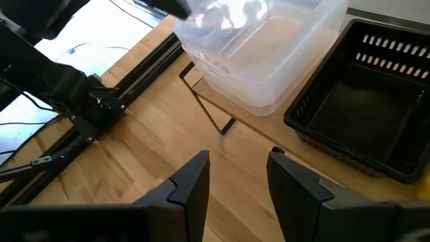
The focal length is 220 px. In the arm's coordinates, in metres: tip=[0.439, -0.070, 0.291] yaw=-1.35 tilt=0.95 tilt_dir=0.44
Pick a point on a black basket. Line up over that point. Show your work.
Black basket: at (363, 121)
Spot straight below the gripper: (280, 226)
Offset right in the picture ≈ 0.115 m
Offset up in the picture ≈ 0.090 m
Picture right, in the arm's axes = (cos(yaw), sin(yaw)) = (cos(-1.35), sin(-1.35)) = (0.219, -0.976)
Picture up, in the arm's axes = (-sin(yaw), cos(yaw)) = (0.976, 0.219)
Move = offset right × picture right + offset up × picture up = 0.115 × (0.219, -0.976) + 0.090 × (0.976, 0.219) = (0.113, -0.093) m
New position = tip + move = (0.439, -0.070) + (0.113, -0.093) = (0.552, -0.163) m
Length of the move = √(0.113² + (-0.093)²) = 0.146 m
Lined up before the move (within 0.02 m)? 0.146 ≥ 0.02, so no
